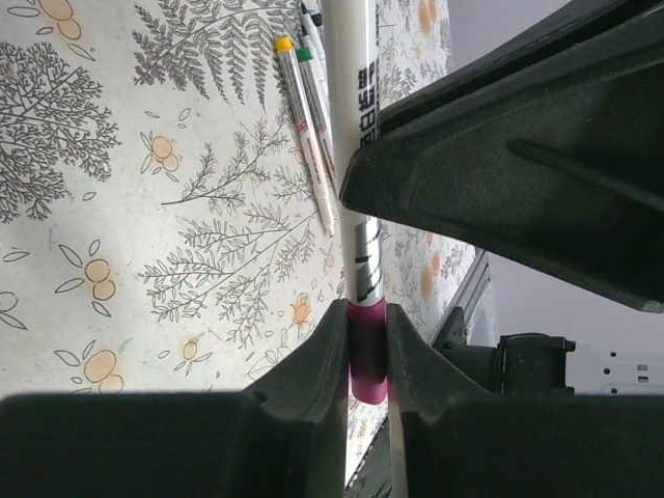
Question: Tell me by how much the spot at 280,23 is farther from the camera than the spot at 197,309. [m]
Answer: 0.058

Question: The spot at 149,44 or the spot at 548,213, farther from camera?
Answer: spot at 149,44

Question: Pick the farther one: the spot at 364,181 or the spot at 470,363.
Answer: spot at 470,363

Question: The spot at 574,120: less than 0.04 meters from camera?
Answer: no

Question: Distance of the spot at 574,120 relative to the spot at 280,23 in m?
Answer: 0.238

